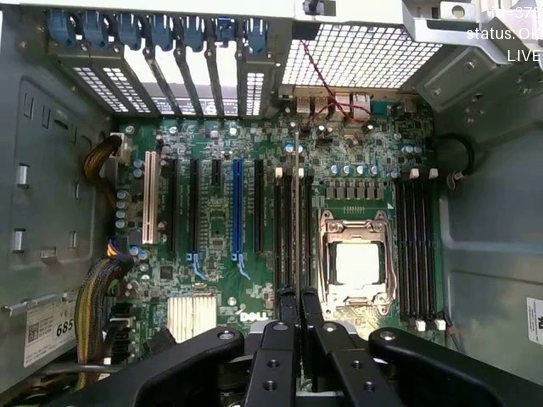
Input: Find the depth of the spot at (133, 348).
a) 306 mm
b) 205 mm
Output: a)
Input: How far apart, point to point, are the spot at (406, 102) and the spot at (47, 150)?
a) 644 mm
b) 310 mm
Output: b)
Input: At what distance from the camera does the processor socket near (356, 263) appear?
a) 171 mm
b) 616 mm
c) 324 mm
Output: c)
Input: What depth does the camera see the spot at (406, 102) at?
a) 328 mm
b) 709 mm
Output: a)
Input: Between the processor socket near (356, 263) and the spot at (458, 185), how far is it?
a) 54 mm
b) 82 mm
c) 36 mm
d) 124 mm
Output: d)
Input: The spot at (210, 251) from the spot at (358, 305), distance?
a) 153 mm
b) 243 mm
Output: a)
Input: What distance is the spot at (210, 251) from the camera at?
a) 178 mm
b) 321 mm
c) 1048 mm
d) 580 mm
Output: b)
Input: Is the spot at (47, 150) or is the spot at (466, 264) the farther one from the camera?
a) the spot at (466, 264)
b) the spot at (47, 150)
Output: a)
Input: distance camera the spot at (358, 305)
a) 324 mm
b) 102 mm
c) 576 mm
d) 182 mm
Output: a)
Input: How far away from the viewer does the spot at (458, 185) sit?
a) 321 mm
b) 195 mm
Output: a)
